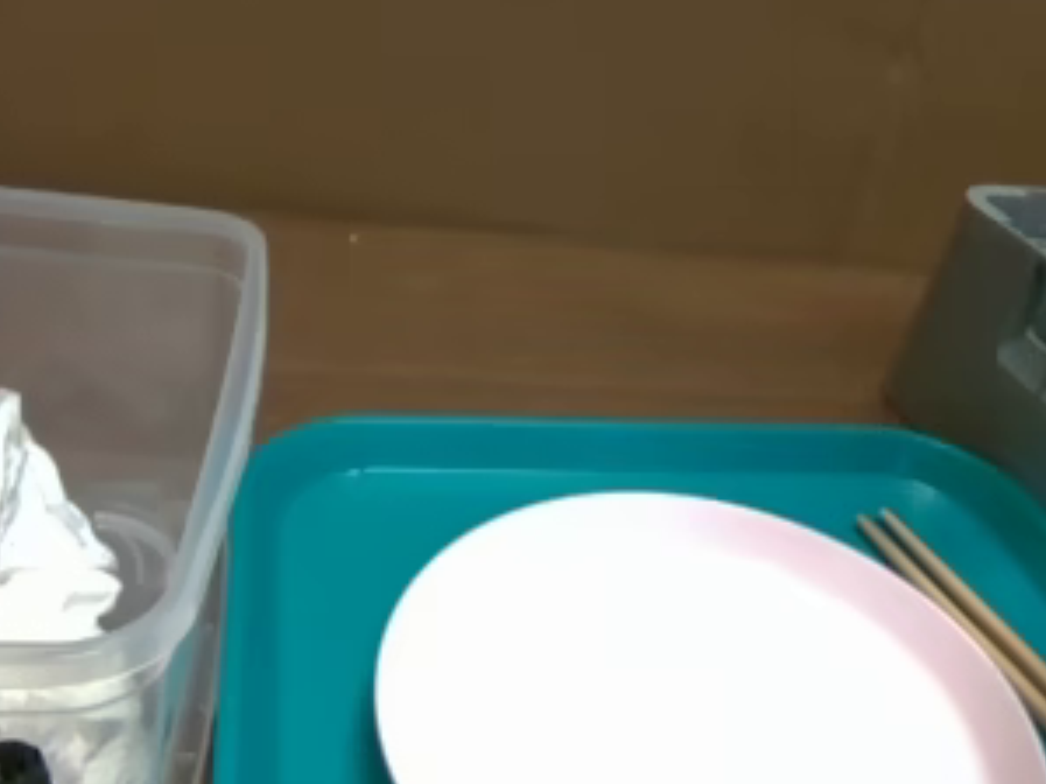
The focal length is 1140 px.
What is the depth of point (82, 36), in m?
0.533
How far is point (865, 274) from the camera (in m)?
0.666
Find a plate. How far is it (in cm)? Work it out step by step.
Position in the image: (711, 747)
Endpoints: (386, 761), (1044, 761)
Size in pixels = 1044 - 386 = 658 px
True size: about 17.9 cm
Distance = focal length * true size / size in pixels = 1140 * 17.9 / 658 = 31.0 cm
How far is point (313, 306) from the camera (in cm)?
51.3
